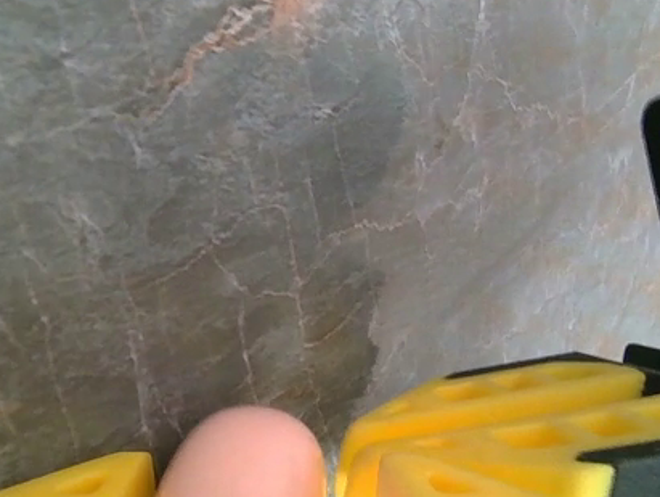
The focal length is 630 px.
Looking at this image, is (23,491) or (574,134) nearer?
(23,491)

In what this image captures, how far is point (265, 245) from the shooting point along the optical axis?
0.346 ft

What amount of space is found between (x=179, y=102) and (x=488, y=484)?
6.4 cm

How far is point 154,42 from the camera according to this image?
0.079m

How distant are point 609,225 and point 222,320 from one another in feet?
0.722

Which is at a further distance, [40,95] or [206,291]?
[206,291]

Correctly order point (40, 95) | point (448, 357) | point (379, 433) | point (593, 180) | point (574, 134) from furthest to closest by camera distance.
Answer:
point (593, 180), point (574, 134), point (448, 357), point (379, 433), point (40, 95)

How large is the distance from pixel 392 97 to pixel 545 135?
8.6cm

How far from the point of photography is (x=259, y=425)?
3.43 inches

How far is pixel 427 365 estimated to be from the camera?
0.166 m

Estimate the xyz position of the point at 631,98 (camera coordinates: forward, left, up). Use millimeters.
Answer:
(259, -116, 58)

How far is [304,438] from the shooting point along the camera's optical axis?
9.1 cm

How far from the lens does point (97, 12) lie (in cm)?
7.2

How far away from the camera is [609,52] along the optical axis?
22.5 cm

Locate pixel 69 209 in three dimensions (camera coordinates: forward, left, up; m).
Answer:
(0.075, 0.032, 0.005)

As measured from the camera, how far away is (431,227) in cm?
15.1

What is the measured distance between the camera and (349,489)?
0.355ft

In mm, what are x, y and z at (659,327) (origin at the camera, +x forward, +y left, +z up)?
(426, -207, -50)

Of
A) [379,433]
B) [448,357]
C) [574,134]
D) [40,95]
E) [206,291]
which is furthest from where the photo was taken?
[574,134]

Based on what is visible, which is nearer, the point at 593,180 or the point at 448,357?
the point at 448,357

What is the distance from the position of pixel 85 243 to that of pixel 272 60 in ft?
0.135

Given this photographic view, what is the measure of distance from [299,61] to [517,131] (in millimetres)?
95

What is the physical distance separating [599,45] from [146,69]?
0.593 feet
